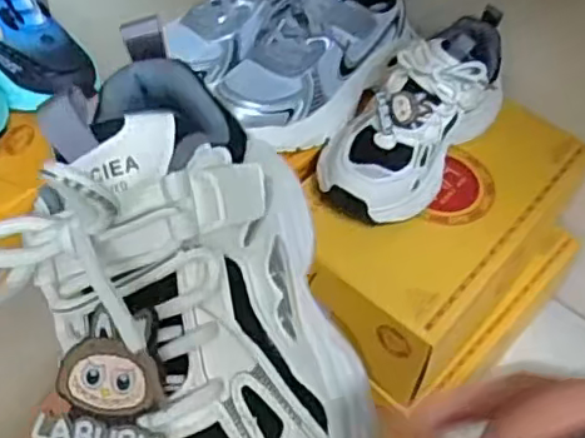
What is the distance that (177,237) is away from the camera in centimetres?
22.3

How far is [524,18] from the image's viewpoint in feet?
2.450

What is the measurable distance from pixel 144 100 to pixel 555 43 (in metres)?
0.566

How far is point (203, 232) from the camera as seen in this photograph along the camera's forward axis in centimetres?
22.9

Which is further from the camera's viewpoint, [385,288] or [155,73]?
[385,288]

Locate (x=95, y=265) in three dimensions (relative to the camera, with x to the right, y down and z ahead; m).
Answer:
(-0.057, 0.014, 0.209)

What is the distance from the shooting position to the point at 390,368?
2.110ft

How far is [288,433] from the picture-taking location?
22.6cm

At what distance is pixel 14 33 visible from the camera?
67.3cm

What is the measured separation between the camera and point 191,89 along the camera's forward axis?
292mm

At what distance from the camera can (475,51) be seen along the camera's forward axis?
68.6 centimetres

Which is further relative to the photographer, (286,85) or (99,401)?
(286,85)

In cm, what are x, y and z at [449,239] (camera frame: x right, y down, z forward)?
(14.0, 1.8, 65.8)

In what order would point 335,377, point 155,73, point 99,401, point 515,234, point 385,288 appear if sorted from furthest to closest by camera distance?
point 515,234, point 385,288, point 155,73, point 335,377, point 99,401

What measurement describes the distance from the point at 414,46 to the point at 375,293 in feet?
0.707

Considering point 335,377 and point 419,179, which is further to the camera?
point 419,179

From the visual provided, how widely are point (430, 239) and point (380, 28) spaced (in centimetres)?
21.1

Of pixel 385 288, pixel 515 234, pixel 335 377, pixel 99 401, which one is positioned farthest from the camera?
pixel 515 234

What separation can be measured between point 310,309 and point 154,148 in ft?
0.293

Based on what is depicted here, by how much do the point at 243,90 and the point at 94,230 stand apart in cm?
46.7

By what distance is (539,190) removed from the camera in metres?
0.705

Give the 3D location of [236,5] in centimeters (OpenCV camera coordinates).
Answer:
(-5.5, -20.8, 70.9)

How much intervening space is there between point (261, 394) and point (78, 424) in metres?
0.055
